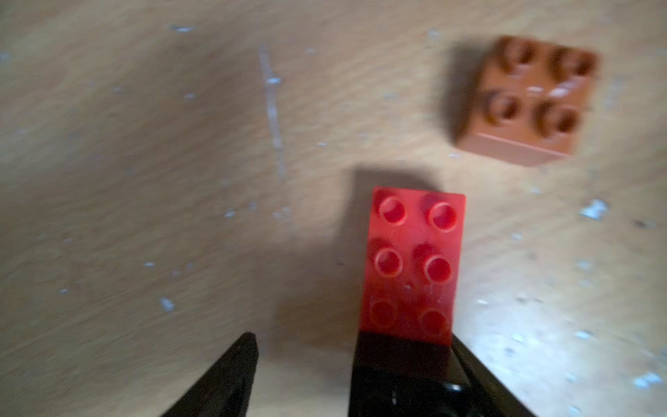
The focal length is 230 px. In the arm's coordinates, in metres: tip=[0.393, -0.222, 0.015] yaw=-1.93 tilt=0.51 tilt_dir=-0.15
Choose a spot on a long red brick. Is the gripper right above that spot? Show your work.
Long red brick: pixel (414, 253)
Going straight down, the gripper lands at: (343, 336)
Offset right in the picture ≈ 0.026 m
Offset up in the picture ≈ 0.036 m
Picture right, in the arm's axes = (cos(yaw), sin(yaw)) = (cos(-1.93), sin(-1.93)) = (-0.352, -0.936)
Picture up, in the arm's axes = (-sin(yaw), cos(yaw)) = (0.936, -0.352)
Move = offset right × picture right + offset up × picture up = 0.026 × (-0.352, -0.936) + 0.036 × (0.936, -0.352) = (0.025, -0.037) m
Target = tip + move = (0.393, -0.222) + (0.025, -0.037) = (0.418, -0.259) m
Length of the move = √(0.025² + (-0.037)²) = 0.045 m
Lined up (within 0.02 m)? 0.045 ≥ 0.02, so no
